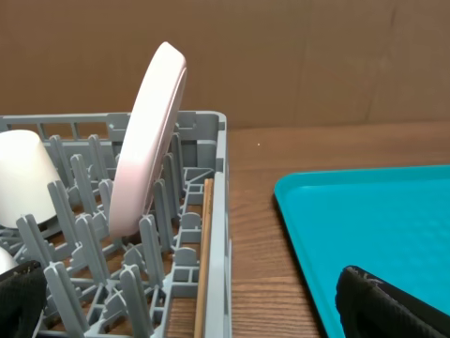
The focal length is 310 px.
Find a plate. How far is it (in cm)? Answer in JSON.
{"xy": [147, 141], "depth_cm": 21.0}
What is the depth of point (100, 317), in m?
0.248
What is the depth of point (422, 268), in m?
0.292
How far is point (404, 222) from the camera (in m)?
0.349
